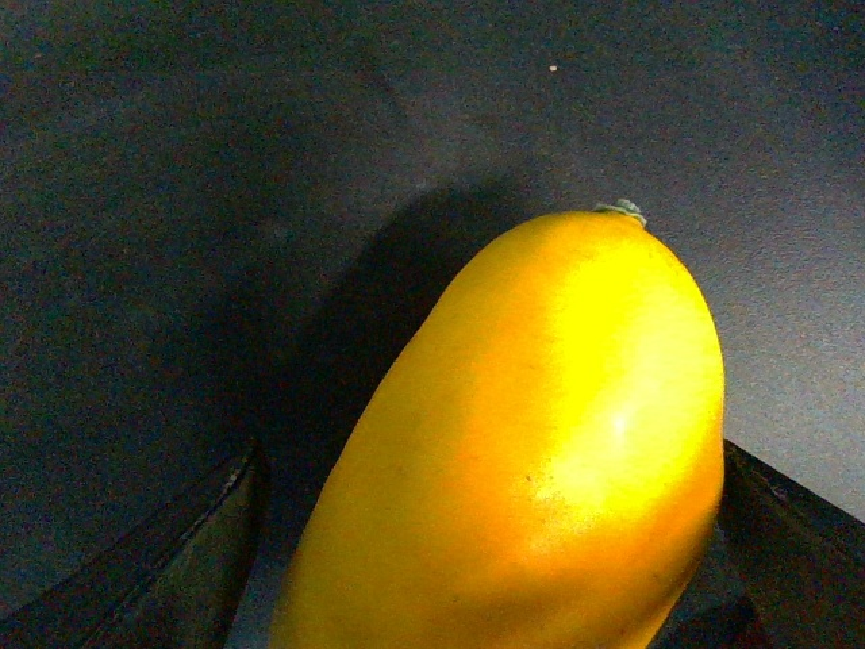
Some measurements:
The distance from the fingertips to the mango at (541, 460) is 0.033 metres.
